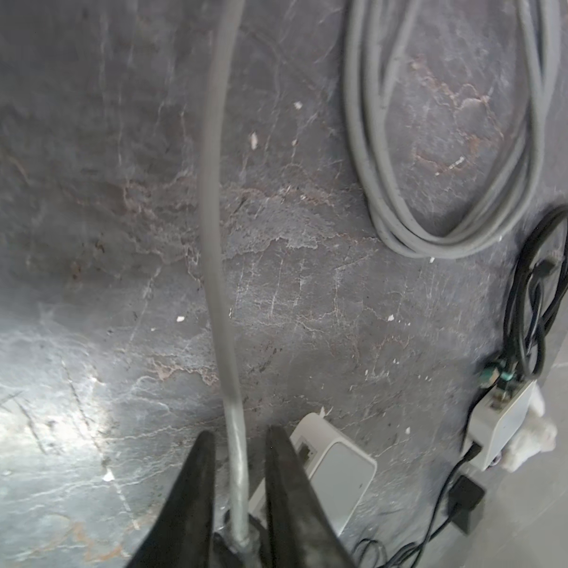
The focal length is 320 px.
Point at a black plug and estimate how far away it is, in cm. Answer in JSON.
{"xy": [467, 493], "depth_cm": 36.7}
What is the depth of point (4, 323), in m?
0.10
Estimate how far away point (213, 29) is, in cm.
11.2
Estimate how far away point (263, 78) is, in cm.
12.6
